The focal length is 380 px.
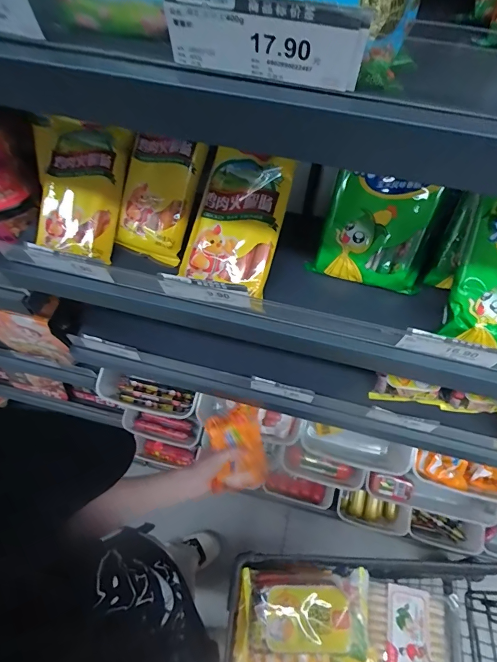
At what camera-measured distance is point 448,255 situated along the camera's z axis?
436 millimetres

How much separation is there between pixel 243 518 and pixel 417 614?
60.4 centimetres

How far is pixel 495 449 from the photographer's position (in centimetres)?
58.3

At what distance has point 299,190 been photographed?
45.6cm

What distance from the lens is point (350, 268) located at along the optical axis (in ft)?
1.471

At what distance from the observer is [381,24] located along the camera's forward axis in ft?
0.632

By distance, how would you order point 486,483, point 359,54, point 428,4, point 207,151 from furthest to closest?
point 486,483
point 207,151
point 428,4
point 359,54

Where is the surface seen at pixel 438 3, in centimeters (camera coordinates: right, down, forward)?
(14.1, -24.4, 28.4)

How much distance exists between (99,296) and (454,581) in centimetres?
96.8

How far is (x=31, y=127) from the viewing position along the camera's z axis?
17.13 inches

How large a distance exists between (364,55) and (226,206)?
24.0 cm

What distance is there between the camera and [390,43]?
202 mm

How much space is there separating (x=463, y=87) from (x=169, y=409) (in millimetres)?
688

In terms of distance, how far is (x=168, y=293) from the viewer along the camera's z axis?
1.419 feet

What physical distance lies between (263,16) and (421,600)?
0.957m

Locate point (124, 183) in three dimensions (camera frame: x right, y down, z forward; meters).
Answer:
(-0.147, -0.173, 0.449)

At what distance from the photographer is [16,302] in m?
0.538

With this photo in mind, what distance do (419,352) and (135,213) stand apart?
359 millimetres

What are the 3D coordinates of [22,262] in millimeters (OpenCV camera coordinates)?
(-270, -82, 455)

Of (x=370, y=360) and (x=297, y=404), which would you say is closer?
(x=370, y=360)

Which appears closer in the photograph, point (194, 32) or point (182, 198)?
point (194, 32)

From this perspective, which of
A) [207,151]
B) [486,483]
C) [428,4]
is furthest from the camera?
[486,483]

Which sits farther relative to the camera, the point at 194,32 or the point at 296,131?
the point at 296,131
